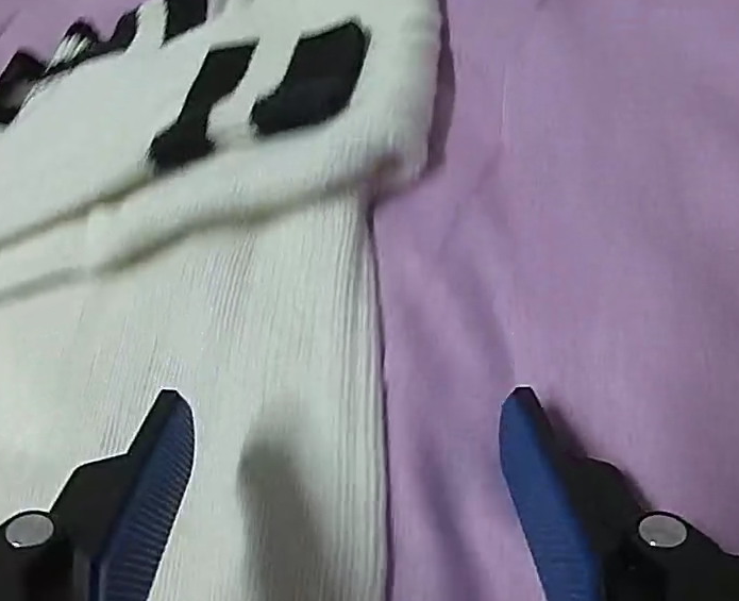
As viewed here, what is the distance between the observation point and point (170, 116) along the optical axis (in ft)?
0.734

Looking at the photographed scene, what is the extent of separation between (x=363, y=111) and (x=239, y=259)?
5.8cm

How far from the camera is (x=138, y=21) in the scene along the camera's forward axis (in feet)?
1.003

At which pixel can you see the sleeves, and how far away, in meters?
[173, 144], 0.210 meters

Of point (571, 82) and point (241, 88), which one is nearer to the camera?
point (571, 82)

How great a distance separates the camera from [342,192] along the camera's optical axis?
178 mm

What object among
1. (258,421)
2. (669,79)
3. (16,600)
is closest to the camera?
(16,600)

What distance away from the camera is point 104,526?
3.04 inches

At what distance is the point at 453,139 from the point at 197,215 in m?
0.078

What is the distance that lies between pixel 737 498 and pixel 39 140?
0.892ft

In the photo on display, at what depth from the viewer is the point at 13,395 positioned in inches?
6.77

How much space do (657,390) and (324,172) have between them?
10.7 centimetres

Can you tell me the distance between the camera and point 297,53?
22.5 centimetres

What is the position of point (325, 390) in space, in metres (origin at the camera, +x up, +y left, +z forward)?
(-0.019, 0.009, 0.140)

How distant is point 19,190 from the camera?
0.231 metres

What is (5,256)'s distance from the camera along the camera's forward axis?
216 mm

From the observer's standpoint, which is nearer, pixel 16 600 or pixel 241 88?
pixel 16 600

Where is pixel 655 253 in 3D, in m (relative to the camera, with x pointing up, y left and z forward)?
(0.009, -0.063, 0.135)
